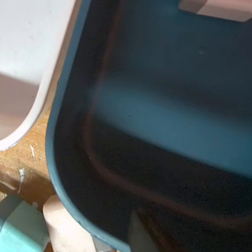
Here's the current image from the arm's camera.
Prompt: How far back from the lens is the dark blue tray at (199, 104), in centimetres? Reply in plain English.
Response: Its depth is about 20.7 cm.

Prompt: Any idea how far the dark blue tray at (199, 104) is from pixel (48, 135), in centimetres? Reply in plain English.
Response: That's roughly 11.8 cm.

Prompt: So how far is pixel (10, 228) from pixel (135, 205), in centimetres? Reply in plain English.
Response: Straight line: 9.0 cm.

